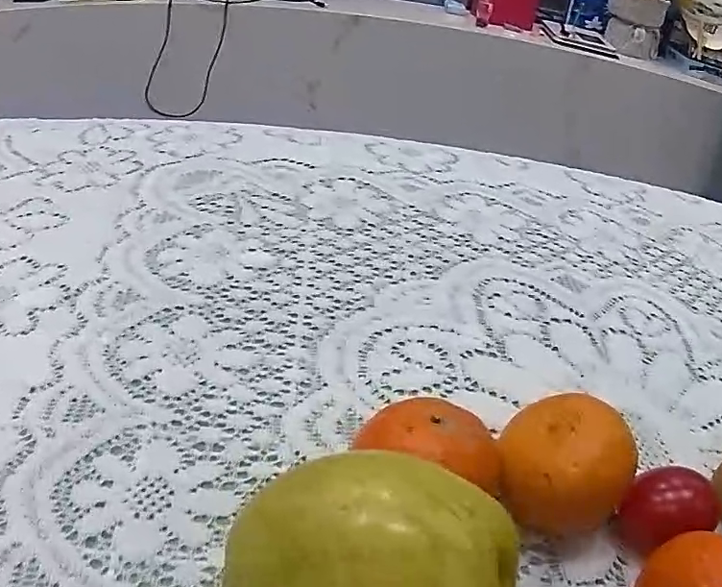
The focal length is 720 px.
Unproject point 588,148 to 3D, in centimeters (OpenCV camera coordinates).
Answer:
(50.7, -34.3, 155.0)

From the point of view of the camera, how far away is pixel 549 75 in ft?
4.801

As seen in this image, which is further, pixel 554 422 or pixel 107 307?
pixel 107 307

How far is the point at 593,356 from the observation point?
300 mm

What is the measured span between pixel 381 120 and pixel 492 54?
0.277m

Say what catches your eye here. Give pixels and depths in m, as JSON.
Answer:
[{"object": "large yellow-green apple", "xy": [367, 582], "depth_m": 0.132}]

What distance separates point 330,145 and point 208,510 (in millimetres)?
308

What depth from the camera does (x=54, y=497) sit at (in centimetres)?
20.5

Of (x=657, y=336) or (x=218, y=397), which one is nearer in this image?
(x=218, y=397)

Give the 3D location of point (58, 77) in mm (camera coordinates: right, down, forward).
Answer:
(-656, -503, 1440)

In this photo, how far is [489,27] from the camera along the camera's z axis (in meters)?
1.466

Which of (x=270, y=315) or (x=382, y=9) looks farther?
(x=382, y=9)

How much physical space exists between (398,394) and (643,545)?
0.348ft

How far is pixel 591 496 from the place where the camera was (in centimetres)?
19.8

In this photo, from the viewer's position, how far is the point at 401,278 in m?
0.337

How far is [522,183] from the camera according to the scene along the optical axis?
456 millimetres

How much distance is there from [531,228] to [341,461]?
27.7 cm

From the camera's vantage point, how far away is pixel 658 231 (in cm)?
43.4
